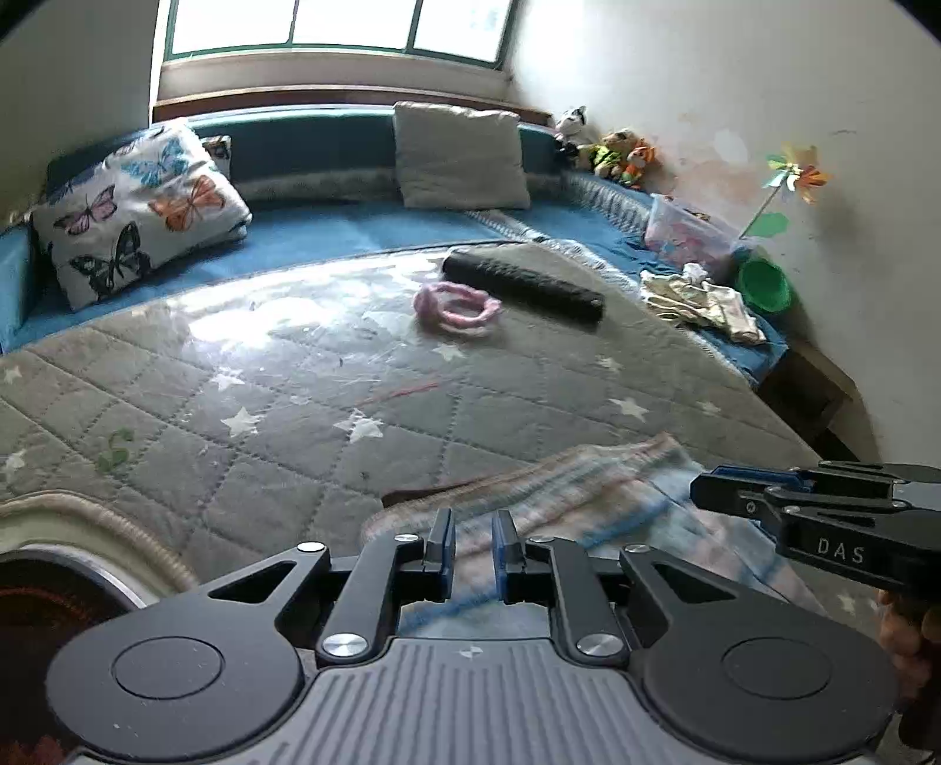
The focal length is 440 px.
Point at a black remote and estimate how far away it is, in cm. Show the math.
Position in the image: (504, 280)
Edges: (444, 262), (603, 309)
Apparent size = sqrt((603 - 444)^2 + (309 - 262)^2) = 166 px
True size ≈ 16.6 cm
Distance = focal length * true size / apparent size = 440 * 16.6 / 166 = 44.0 cm
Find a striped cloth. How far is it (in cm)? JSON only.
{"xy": [609, 498], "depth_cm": 21.7}
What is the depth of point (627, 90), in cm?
163.1
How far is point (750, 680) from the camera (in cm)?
4.6
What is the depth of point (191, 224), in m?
0.969
